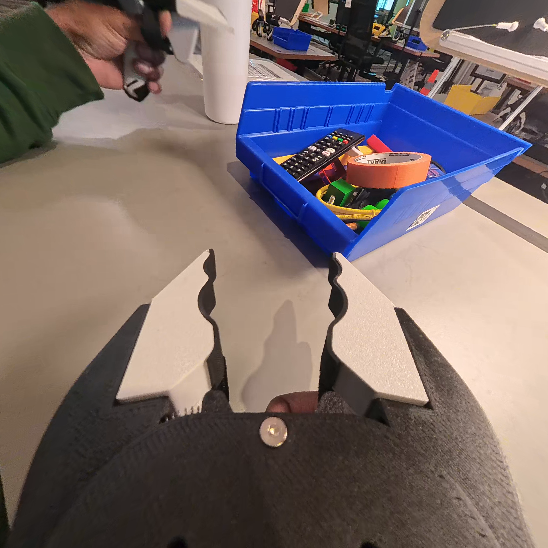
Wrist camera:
So how far away from us is the surface at (396, 144) in this picture?
A: 70.4 cm
B: 39.0 cm
C: 21.6 cm
B
How much distance separates the camera from the surface at (334, 269)?
A: 2.7 cm
B: 5.8 cm
C: 27.0 cm
D: 12.5 cm
D
What distance separates the surface at (444, 188) from the camera?
A: 20.8 cm
B: 11.5 cm
A
